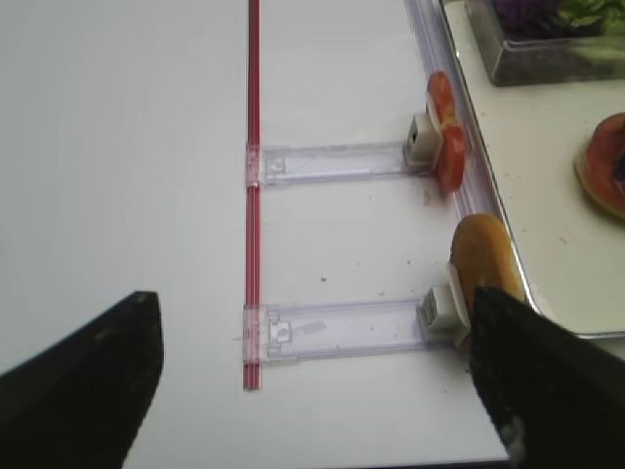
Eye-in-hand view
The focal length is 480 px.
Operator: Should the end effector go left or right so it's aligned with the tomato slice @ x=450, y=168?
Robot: Right.
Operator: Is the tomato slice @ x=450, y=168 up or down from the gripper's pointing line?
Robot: You'd move down.
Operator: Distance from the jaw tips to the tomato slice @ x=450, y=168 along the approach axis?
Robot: 8.6 inches ahead.
